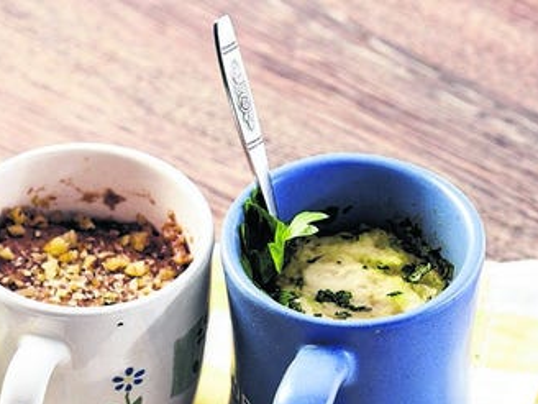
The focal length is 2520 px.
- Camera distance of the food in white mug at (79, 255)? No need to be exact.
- 865 millimetres
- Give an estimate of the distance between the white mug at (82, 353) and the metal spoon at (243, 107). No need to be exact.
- 98 millimetres
